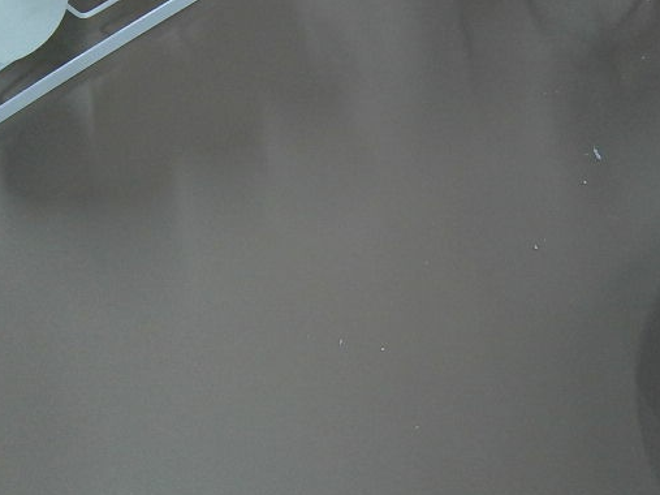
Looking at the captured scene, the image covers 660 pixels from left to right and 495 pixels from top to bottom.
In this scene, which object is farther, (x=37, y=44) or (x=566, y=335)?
(x=566, y=335)

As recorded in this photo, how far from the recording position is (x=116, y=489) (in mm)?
395

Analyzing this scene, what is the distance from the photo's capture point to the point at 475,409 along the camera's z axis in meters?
0.376

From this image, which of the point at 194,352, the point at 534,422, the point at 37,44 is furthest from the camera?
the point at 194,352

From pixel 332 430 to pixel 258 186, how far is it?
16.4 cm

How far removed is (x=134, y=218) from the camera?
1.347ft

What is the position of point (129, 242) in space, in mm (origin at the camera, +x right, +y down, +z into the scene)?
(-133, -3, 409)

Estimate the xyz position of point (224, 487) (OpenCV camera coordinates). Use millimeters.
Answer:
(-66, 151, 388)

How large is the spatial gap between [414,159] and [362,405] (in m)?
0.161

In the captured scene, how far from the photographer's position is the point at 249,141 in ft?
1.335

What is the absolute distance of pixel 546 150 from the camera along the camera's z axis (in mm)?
385

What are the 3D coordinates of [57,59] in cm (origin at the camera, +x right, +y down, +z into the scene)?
(-18.8, -13.1, 42.5)

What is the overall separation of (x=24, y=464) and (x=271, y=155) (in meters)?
0.255

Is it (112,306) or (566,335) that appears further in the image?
(112,306)

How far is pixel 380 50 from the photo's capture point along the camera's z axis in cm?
40.3

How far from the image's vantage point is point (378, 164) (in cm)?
39.6

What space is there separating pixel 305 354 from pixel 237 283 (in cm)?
6.4

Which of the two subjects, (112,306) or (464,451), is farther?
(112,306)

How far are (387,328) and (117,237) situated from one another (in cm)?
18.8

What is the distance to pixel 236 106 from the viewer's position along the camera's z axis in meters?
0.410

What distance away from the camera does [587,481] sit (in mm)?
365

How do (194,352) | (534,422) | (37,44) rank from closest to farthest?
1. (37,44)
2. (534,422)
3. (194,352)

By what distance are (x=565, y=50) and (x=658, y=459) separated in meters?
0.264
